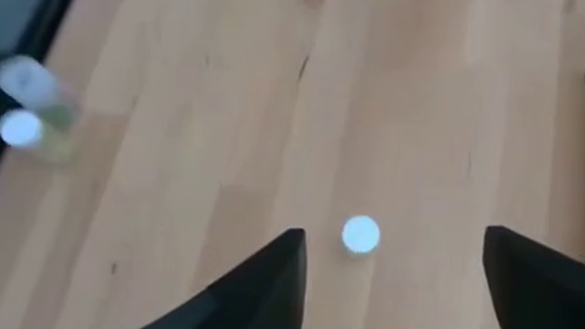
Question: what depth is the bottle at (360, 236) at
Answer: 31.9 cm

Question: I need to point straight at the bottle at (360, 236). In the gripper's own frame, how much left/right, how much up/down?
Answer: 0.6 cm to the left, then 10.2 cm down

